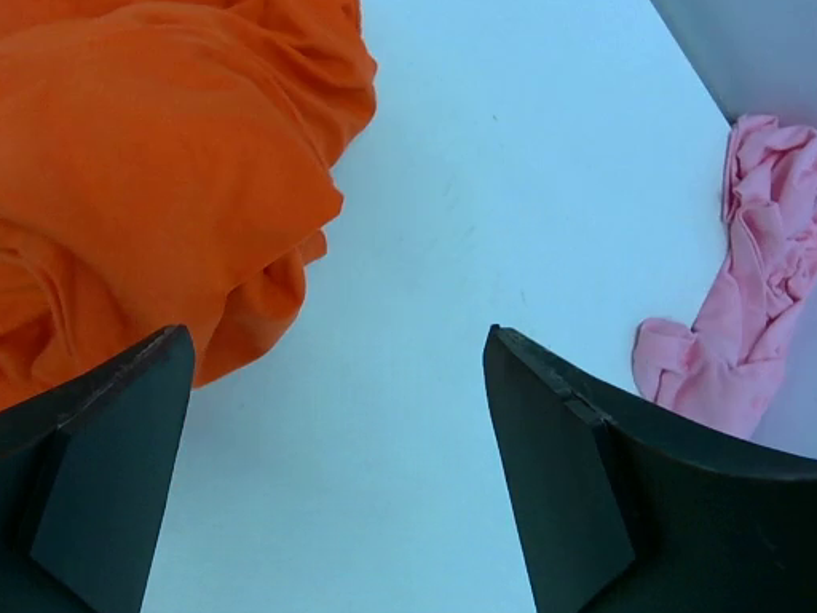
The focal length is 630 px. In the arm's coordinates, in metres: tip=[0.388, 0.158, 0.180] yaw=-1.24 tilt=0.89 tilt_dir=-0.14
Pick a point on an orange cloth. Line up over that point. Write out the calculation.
Orange cloth: at (101, 174)
Where the gripper would land: (227, 295)
Gap right in the image: about -0.040 m
Gap up in the image: about 0.041 m
Image right, in the arm's axes = (cos(yaw), sin(yaw)) = (cos(-1.24), sin(-1.24)) = (0.325, -0.946)
Image up, in the arm's axes = (-sin(yaw), cos(yaw)) = (0.946, 0.325)
Move = gap right * image right + gap up * image up = -0.040 * (0.325, -0.946) + 0.041 * (0.946, 0.325) = (0.026, 0.051) m
Goal = tip + move = (0.388, 0.158) + (0.026, 0.051) = (0.414, 0.209) m
Length of the move = sqrt(0.026^2 + 0.051^2) = 0.057 m
Lined up before moving (within 0.02 m)? 0.057 >= 0.02, so no
